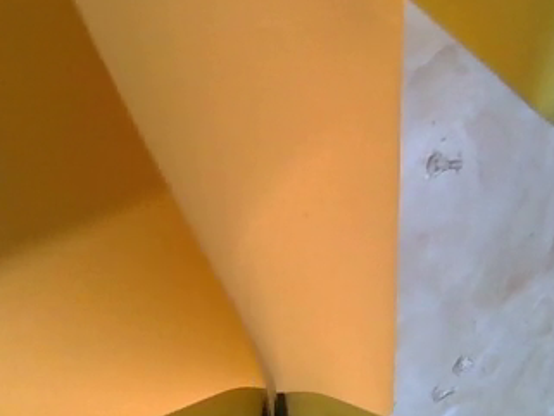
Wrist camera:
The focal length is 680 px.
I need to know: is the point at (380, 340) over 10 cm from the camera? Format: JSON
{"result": true}

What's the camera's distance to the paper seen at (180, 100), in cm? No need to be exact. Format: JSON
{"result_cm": 12}

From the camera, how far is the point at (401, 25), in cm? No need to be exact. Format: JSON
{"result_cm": 15}

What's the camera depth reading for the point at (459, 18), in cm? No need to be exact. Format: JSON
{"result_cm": 11}

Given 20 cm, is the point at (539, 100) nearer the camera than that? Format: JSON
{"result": true}

